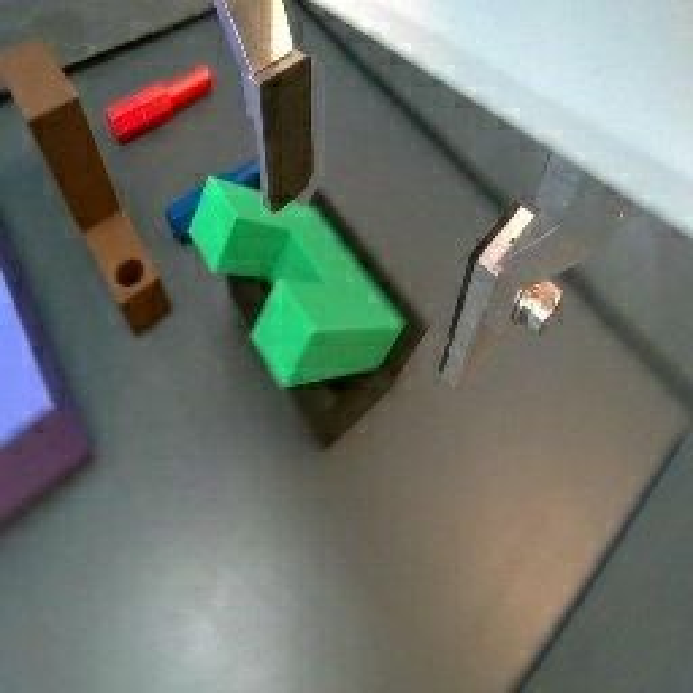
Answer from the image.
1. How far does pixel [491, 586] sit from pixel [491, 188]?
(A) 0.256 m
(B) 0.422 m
(A) 0.256 m
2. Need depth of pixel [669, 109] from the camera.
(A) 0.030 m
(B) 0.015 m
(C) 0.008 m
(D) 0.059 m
(D) 0.059 m
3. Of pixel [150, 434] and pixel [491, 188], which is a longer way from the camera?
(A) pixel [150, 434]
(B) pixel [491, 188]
(B) pixel [491, 188]
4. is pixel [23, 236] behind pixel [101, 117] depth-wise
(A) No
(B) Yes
(A) No
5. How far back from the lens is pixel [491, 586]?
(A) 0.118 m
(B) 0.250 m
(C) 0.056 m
(B) 0.250 m
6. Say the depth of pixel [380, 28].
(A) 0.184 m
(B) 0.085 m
(B) 0.085 m
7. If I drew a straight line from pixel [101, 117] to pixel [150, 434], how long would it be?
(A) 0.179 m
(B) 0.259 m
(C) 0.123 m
(B) 0.259 m
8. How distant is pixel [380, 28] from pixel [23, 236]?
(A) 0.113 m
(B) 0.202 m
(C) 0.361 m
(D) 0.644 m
(C) 0.361 m
